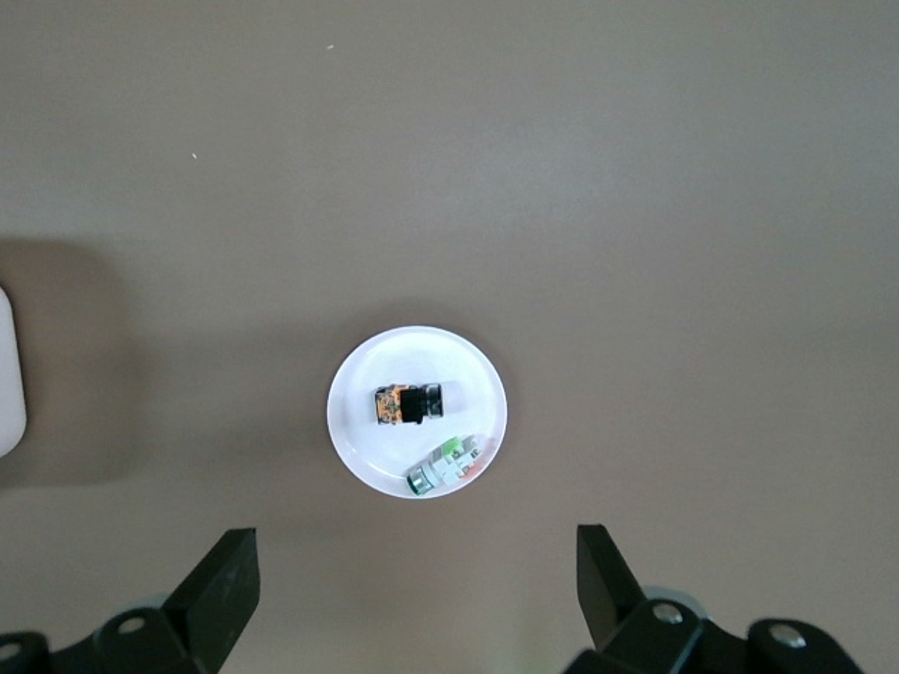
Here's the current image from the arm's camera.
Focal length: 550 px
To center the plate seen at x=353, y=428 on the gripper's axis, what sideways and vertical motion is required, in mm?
Left by 90 mm, down by 82 mm.
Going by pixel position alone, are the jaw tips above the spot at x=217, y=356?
No.
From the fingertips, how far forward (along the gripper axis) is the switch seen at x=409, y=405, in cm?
About 37.2 cm.
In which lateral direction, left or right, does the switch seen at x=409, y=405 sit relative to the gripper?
Left.
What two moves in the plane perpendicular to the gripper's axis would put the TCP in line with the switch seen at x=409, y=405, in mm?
Left by 28 mm, down by 49 mm.
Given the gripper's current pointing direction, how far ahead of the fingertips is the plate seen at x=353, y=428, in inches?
About 15.9 in.
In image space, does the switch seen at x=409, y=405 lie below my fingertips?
No.
